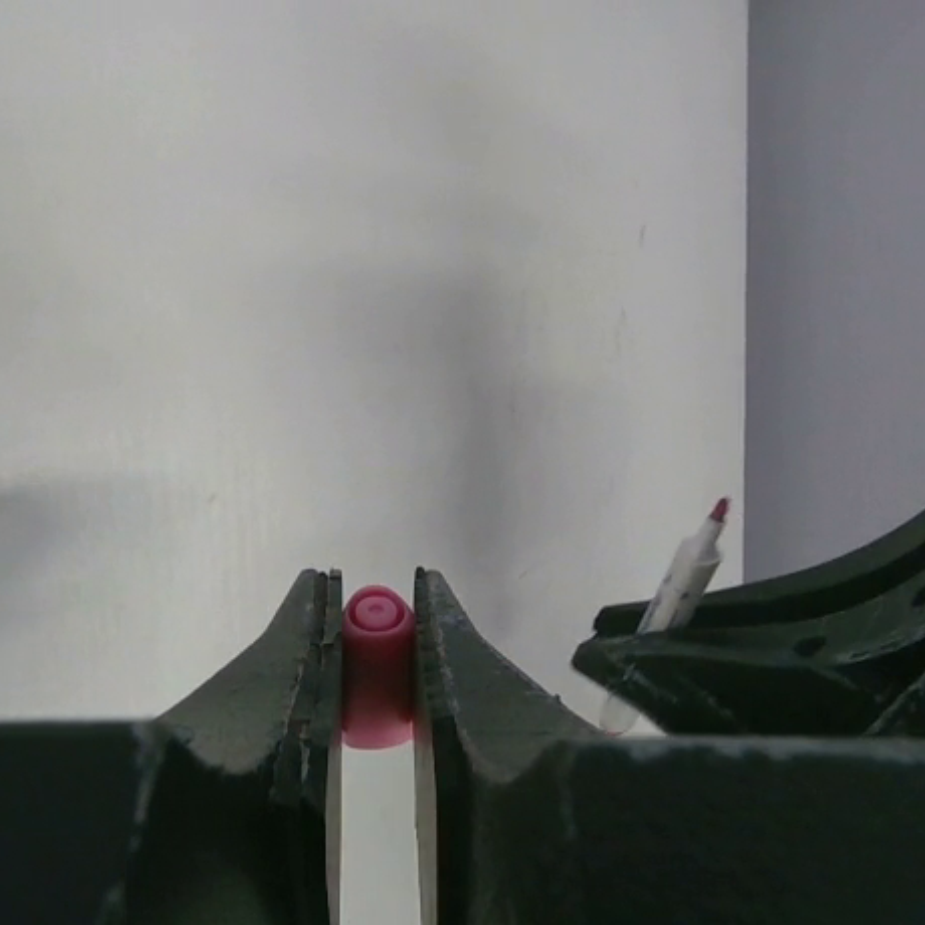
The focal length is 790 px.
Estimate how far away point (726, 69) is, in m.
0.467
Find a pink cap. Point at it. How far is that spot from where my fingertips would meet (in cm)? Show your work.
Where the fingertips would meet: pixel (383, 586), depth ≈ 14.9 cm
Pink cap: pixel (379, 624), depth ≈ 12.0 cm
Ahead = object depth - fingertip depth = 12.0 - 14.9 = -2.9 cm
Right of the fingertips ≈ -0.1 cm
Down from the fingertips ≈ 0.2 cm
Total distance = sqrt(ahead^2 + right^2 + down^2) = sqrt((-2.9)^2 + (-0.1)^2 + 0.2^2) = 2.9 cm
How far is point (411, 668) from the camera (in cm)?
11.8
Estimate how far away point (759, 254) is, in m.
0.555
